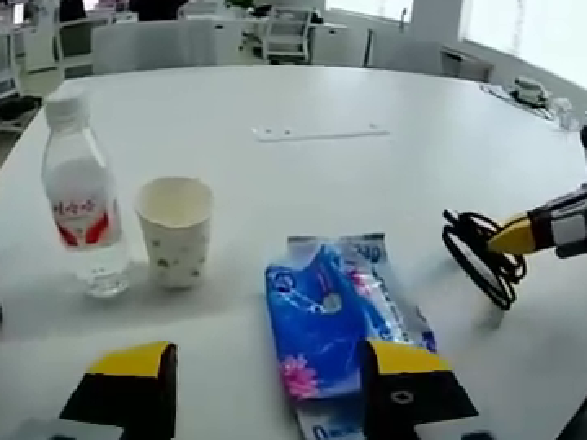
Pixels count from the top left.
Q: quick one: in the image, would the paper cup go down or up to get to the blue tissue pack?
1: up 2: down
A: 2
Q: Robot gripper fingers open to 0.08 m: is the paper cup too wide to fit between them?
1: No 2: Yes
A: 1
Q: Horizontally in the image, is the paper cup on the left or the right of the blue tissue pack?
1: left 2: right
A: 1
